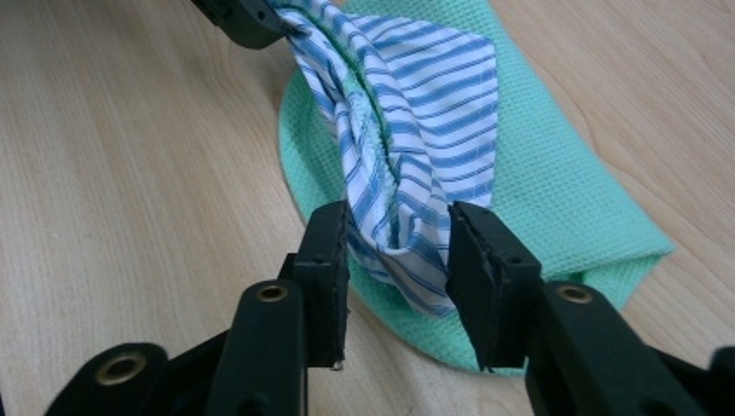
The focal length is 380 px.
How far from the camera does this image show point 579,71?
204 mm

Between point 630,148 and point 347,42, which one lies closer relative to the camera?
point 347,42

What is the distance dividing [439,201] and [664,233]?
12.6cm

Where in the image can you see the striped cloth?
(416, 104)

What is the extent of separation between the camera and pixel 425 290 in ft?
0.34

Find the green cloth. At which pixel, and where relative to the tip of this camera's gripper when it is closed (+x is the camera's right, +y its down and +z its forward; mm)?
(562, 193), offset (69, -12, 37)

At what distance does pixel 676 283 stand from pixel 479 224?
0.13 meters

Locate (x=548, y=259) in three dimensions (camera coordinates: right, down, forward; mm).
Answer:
(68, 19, 140)

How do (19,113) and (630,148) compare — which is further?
(630,148)

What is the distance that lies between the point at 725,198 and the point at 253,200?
8.57 inches

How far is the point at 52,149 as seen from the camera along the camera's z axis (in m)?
0.16

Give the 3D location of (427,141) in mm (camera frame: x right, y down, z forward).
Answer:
(25, -27, 154)

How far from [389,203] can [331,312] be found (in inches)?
1.72

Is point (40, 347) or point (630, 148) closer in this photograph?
point (40, 347)

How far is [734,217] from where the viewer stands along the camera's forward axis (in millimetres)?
174

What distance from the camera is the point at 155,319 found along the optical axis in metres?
0.13

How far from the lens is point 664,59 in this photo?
21.4 centimetres

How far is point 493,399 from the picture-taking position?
132 mm

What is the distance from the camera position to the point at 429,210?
0.344ft
